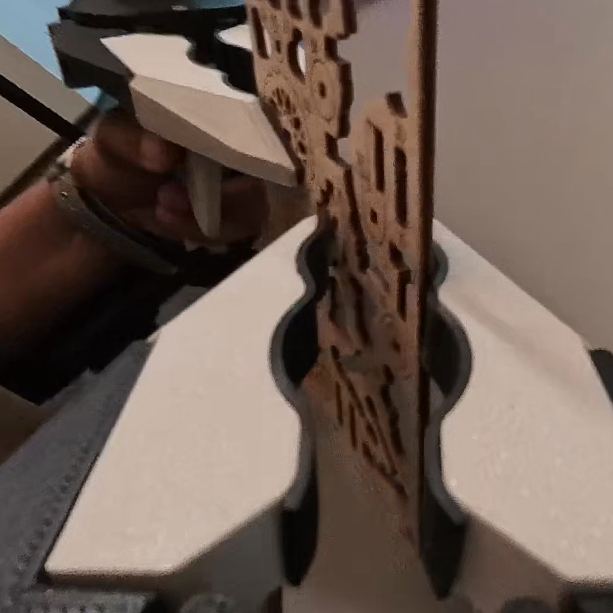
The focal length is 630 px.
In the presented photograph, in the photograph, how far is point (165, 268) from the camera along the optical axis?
339 mm

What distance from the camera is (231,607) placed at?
63 mm

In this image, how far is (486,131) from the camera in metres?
0.264

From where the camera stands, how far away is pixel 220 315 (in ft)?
0.336

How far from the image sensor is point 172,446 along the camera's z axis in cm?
8.0

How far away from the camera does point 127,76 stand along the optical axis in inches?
7.45

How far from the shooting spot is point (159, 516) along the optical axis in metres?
0.072
